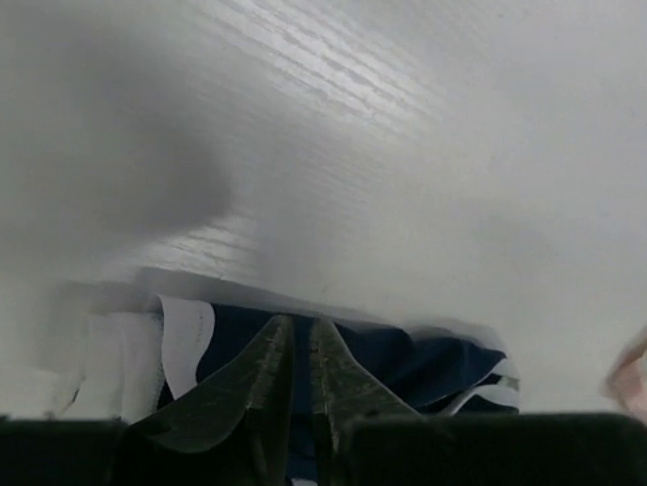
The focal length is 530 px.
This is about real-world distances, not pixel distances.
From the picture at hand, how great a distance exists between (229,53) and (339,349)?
0.090m

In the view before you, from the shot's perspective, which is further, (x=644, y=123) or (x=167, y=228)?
(x=644, y=123)

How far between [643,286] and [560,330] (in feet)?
0.216

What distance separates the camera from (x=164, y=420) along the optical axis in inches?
3.07

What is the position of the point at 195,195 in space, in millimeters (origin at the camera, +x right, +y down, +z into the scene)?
(-40, -15, 166)

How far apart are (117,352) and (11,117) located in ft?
0.232

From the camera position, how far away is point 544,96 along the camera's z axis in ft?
0.699

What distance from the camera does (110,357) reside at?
157mm

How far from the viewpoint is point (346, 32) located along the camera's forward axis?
0.166m

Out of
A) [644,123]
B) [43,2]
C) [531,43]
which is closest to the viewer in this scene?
[43,2]

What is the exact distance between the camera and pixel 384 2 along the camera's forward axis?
167mm

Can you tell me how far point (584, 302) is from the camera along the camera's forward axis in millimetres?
290

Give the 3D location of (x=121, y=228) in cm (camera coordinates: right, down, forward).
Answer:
(-6.1, -0.4, 16.0)

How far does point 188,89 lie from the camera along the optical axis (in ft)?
0.499

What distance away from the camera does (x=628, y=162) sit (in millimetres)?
255

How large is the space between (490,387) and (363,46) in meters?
0.164

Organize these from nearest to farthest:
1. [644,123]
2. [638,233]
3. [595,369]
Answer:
[644,123]
[638,233]
[595,369]

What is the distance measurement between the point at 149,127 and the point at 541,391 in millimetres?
270

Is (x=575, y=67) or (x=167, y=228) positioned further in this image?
(x=575, y=67)

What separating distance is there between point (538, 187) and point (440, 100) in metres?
0.073

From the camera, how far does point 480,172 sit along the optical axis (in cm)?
21.5

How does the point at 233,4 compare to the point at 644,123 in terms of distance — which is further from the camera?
the point at 644,123

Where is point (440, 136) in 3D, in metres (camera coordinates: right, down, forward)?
(0.044, -0.039, 0.199)
